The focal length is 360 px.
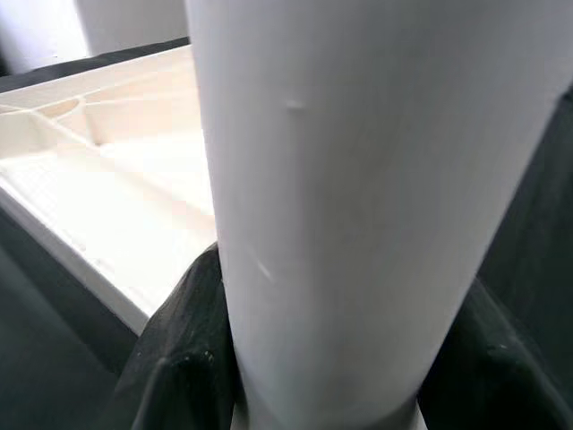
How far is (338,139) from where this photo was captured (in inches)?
1.77

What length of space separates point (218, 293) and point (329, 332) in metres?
0.02

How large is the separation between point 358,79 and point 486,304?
1.70 inches

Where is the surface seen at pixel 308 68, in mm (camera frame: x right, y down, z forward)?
(3, -16, 41)

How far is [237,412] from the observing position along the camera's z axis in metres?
0.07

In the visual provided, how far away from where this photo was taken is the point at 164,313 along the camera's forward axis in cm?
6.2

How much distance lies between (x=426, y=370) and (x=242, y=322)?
32 mm

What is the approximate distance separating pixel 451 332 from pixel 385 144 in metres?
0.03

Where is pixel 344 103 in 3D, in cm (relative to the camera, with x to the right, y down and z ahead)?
(0.7, -1.2, 4.2)

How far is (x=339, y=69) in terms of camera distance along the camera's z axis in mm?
41

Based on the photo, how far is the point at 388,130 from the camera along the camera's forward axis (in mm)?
43

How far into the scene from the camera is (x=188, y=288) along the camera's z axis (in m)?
0.07

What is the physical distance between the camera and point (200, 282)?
6.6 centimetres

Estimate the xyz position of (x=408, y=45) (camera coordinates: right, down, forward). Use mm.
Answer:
(13, -18, 39)

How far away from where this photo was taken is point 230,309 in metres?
0.06

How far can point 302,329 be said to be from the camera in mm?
52
